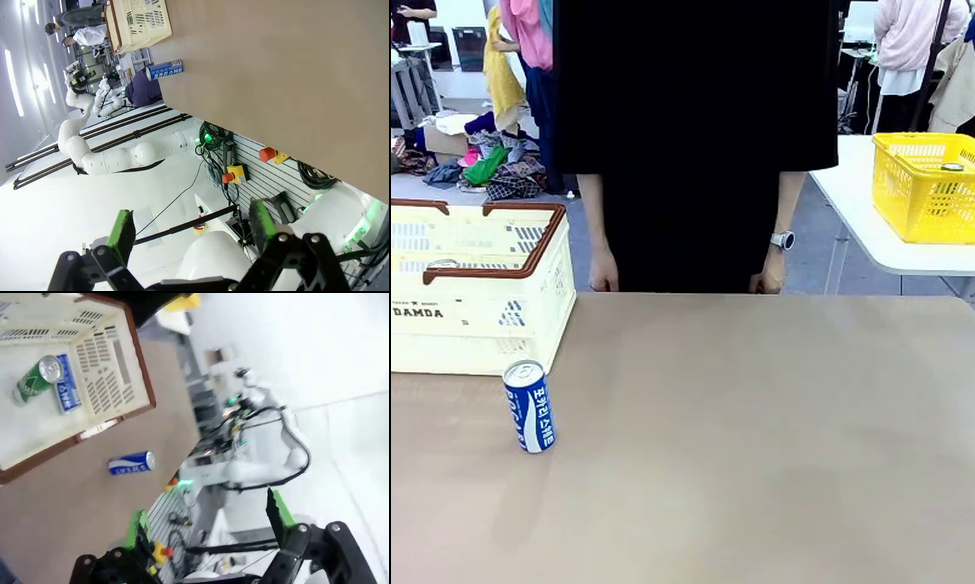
the basket at (142, 21) camera depth	69.4 cm.
the blue can at (164, 70) camera depth	76.7 cm.
the spot at (136, 82) camera depth	214.8 cm.
the spot at (149, 188) camera depth	178.9 cm.
the spot at (209, 270) camera depth	34.4 cm.
